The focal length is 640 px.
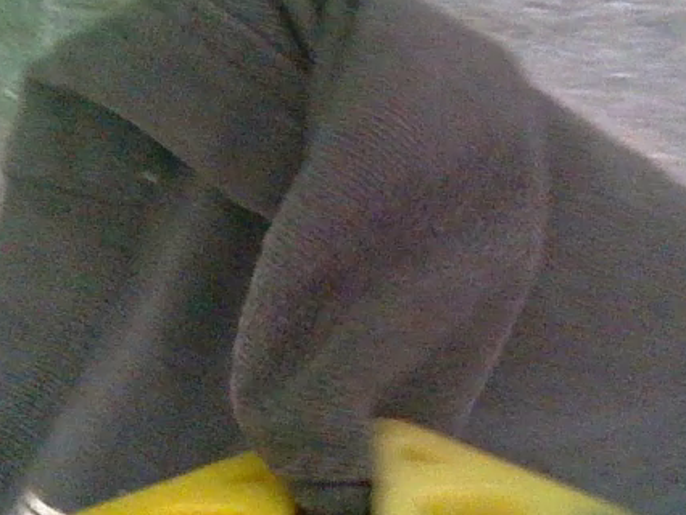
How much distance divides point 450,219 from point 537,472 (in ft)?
0.173

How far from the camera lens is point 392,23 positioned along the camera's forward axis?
10.5 centimetres

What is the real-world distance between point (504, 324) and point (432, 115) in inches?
1.57

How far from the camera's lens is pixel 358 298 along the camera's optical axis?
0.092m

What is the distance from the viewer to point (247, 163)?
11.3cm

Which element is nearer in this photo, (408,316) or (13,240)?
(408,316)

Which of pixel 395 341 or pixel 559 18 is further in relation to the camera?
pixel 559 18

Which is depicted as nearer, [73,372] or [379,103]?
[379,103]

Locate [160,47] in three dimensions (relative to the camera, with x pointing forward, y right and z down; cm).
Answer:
(11.0, -3.3, -3.7)

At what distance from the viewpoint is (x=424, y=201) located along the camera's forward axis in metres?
0.099

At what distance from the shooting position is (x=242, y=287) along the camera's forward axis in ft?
0.398

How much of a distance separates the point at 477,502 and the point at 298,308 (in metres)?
0.033

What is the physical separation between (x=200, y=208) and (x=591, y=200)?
0.073 metres

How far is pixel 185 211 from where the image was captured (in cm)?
12.0

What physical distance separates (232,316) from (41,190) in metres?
0.046

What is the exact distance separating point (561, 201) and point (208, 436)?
81 mm

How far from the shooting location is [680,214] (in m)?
0.119

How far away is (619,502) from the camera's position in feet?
0.399

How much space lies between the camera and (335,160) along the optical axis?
0.302ft

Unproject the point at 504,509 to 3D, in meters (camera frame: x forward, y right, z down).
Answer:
(0.071, 0.018, 0.028)

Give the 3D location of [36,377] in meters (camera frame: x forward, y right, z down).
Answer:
(0.128, -0.062, 0.024)
